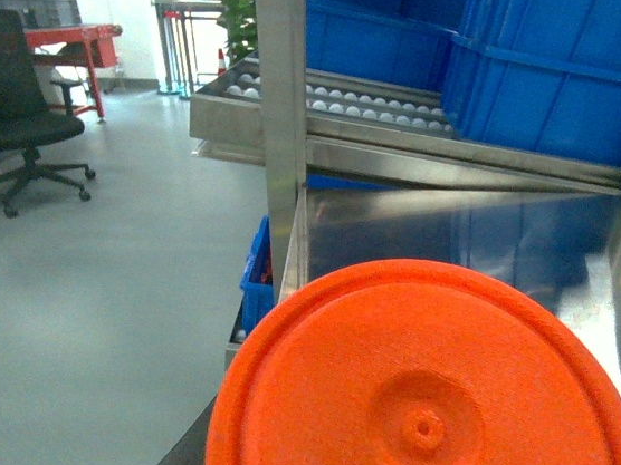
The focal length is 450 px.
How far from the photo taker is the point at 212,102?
73.7 cm

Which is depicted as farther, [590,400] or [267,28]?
[267,28]

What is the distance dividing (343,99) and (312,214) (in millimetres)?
512

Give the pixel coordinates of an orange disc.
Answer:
(419, 403)

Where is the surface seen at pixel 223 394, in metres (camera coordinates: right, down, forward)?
(-0.013, 0.025, 0.069)

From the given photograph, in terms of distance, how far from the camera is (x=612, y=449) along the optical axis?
2.33 inches

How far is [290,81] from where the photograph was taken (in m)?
0.669

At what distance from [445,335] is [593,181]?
2.755ft

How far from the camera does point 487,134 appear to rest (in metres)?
0.796

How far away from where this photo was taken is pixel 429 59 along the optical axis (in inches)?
46.52

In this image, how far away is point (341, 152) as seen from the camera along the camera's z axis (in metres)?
0.732

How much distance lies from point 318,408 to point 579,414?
39mm

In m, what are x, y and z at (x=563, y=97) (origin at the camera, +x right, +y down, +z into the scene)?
(0.432, -0.232, 0.747)

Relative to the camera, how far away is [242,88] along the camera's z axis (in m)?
1.047

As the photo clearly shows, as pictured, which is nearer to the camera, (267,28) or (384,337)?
(384,337)

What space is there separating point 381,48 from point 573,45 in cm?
54.8

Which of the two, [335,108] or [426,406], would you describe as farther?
[335,108]

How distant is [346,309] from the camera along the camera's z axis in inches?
2.77
